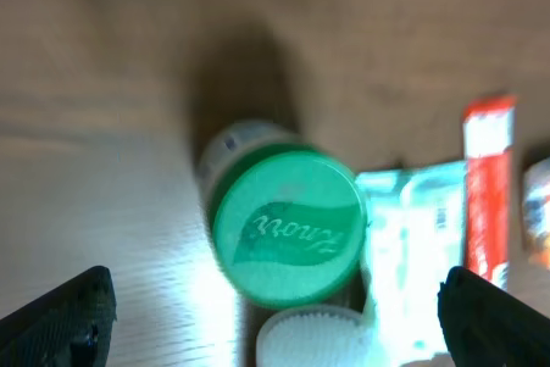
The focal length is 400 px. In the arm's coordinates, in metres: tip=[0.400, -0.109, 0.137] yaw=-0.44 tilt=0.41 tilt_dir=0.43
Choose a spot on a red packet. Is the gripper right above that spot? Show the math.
Red packet: at (488, 117)
Going straight down, the gripper lands at: (231, 212)
Gap right in the image: about 0.189 m
Gap up in the image: about 0.030 m
Image right, in the arm's axes = (cos(yaw), sin(yaw)) = (cos(-0.44), sin(-0.44)) = (0.905, -0.426)
Image up, in the arm's axes = (-sin(yaw), cos(yaw)) = (0.426, 0.905)
Move = gap right * image right + gap up * image up = 0.189 * (0.905, -0.426) + 0.030 * (0.426, 0.905) = (0.184, -0.053) m
Target = tip + move = (0.400, -0.109) + (0.184, -0.053) = (0.584, -0.162) m
Distance to move = sqrt(0.184^2 + (-0.053)^2) = 0.191 m
Lined up (within 0.02 m)? 0.191 >= 0.02, so no
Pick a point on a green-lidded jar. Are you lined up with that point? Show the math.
Green-lidded jar: at (282, 198)
Going straight down, the gripper lands at: (231, 212)
Gap right in the image: about 0.021 m
Gap up in the image: about 0.005 m
Image right, in the arm's axes = (cos(yaw), sin(yaw)) = (cos(-0.44), sin(-0.44)) = (0.905, -0.426)
Image up, in the arm's axes = (-sin(yaw), cos(yaw)) = (0.426, 0.905)
Move = gap right * image right + gap up * image up = 0.021 * (0.905, -0.426) + 0.005 * (0.426, 0.905) = (0.021, -0.004) m
Target = tip + move = (0.400, -0.109) + (0.021, -0.004) = (0.421, -0.113) m
Distance to move = sqrt(0.021^2 + (-0.004)^2) = 0.021 m
Lined up (within 0.02 m)? 0.021 >= 0.02, so no
